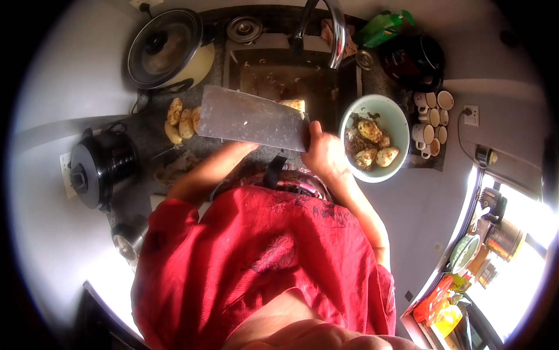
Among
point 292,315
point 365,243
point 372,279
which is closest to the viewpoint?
point 292,315

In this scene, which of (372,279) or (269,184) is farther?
(269,184)

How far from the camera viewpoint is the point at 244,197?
26.3cm

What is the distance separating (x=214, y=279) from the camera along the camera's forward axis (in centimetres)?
16.0

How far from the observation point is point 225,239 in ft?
0.654

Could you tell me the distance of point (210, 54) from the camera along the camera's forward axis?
0.423 meters

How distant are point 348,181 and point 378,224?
0.425 ft

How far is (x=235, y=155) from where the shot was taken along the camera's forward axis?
337mm

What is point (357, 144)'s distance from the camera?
0.593m

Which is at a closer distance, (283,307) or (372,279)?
(283,307)

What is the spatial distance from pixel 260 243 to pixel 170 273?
0.389 ft

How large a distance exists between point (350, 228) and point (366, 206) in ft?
0.305

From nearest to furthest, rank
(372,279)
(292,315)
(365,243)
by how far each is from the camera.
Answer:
(292,315) < (372,279) < (365,243)

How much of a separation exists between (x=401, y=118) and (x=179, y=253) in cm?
67.7

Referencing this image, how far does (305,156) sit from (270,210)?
0.142 m

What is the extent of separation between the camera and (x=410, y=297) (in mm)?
716

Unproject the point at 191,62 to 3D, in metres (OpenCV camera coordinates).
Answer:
(-0.272, -0.345, 0.396)

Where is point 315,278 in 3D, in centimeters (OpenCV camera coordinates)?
(3.9, 12.4, 19.6)

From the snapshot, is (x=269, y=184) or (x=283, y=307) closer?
(x=283, y=307)

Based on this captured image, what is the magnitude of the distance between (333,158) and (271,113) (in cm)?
14.6

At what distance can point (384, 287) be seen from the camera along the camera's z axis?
0.778 feet

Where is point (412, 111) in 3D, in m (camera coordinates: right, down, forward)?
(0.535, -0.279, 0.563)

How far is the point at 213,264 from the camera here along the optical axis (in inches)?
6.67
